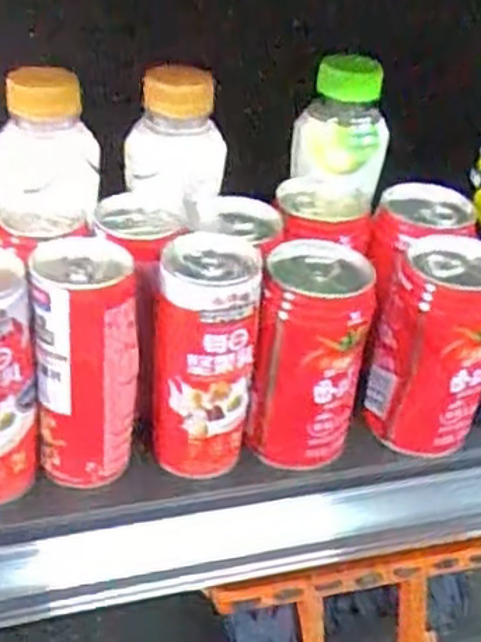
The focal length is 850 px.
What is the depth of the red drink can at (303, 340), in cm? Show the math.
Edge pixels: (325, 240), (300, 470)
Actual size ~ 13.7 cm
Apparent size = sqrt((325 - 300)**2 + (470 - 240)**2) = 231 px
Distance = focal length * actual size / apparent size = 850 * 13.7 / 231 = 50.4 cm
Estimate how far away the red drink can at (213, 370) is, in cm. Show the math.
Edge pixels: (213, 233), (193, 479)
Actual size ~ 14.0 cm
Apparent size = sqrt((213 - 193)**2 + (479 - 233)**2) = 247 px
Distance = focal length * actual size / apparent size = 850 * 14.0 / 247 = 48.2 cm
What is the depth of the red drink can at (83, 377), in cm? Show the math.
Edge pixels: (77, 236), (95, 488)
Actual size ~ 13.9 cm
Apparent size = sqrt((95 - 77)**2 + (488 - 236)**2) = 253 px
Distance = focal length * actual size / apparent size = 850 * 13.9 / 253 = 46.7 cm
